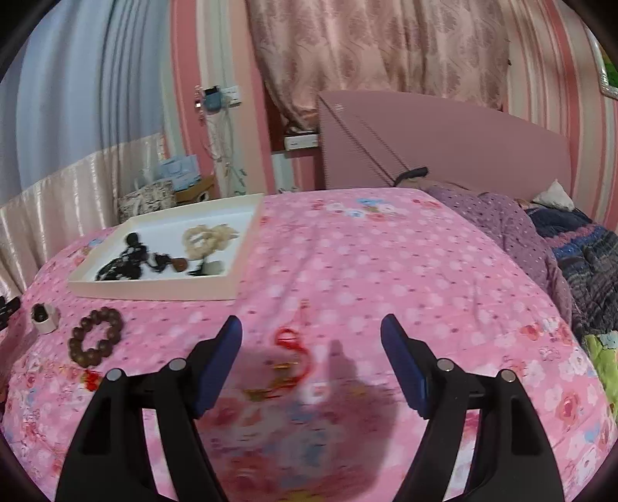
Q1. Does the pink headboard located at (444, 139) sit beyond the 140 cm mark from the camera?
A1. no

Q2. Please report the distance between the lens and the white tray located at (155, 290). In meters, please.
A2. 0.234

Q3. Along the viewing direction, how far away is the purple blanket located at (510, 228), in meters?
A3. 0.592

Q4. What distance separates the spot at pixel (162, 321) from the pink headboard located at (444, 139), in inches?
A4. 48.0

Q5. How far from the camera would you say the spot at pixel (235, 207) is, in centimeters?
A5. 43.3

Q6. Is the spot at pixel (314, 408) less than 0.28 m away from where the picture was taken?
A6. yes

